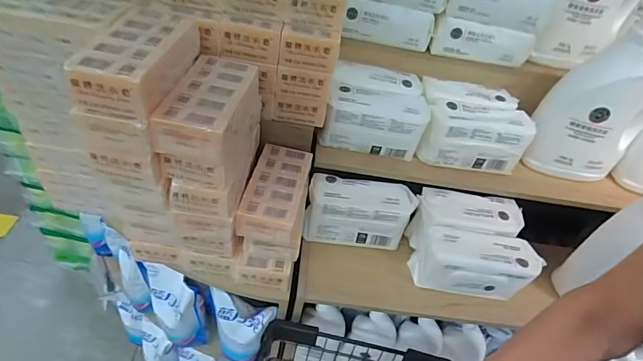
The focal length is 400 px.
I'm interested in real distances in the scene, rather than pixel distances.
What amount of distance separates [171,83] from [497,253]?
1.876 ft

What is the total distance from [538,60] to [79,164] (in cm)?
88.3

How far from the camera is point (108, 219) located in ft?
2.460

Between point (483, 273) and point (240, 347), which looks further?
point (240, 347)

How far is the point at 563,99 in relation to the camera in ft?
2.370

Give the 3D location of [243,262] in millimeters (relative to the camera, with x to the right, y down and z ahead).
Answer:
(-127, 133, 653)

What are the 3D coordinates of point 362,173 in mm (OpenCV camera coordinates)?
(76, -13, 746)

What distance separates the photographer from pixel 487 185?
77.3 cm

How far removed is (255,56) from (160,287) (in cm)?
47.9

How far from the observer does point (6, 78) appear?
0.554m

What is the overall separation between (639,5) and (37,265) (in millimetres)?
1937

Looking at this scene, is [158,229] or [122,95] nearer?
[122,95]

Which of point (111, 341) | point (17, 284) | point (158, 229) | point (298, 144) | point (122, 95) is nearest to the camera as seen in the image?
point (122, 95)

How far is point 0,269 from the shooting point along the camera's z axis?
1.441 metres

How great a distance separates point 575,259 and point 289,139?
0.538 meters

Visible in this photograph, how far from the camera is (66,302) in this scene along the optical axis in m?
1.351

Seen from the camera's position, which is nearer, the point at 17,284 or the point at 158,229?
the point at 158,229

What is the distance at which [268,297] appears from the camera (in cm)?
66.8

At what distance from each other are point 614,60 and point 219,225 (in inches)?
28.14

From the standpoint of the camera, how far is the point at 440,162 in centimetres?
76.1

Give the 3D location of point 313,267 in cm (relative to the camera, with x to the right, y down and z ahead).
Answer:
(-1.5, 15.6, 71.7)

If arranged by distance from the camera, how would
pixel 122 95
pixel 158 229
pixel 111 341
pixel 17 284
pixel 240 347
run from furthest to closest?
1. pixel 17 284
2. pixel 111 341
3. pixel 240 347
4. pixel 158 229
5. pixel 122 95

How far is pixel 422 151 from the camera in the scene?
745mm
